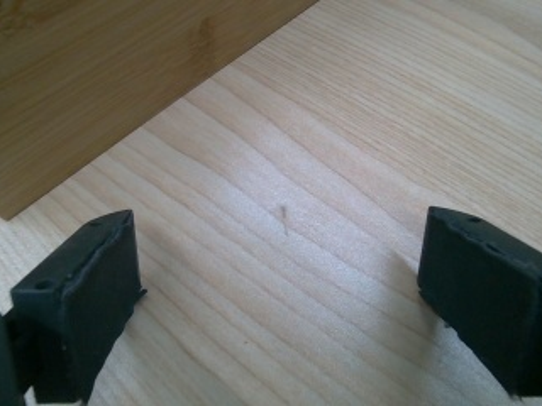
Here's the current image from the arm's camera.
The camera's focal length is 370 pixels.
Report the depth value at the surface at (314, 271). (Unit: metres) 0.104 m
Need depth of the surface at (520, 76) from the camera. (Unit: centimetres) 14.8 cm
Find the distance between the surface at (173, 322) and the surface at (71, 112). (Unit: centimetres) 6.5 cm
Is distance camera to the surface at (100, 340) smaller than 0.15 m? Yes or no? yes
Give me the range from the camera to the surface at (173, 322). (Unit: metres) 0.094 m
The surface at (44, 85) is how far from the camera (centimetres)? 8.9 cm
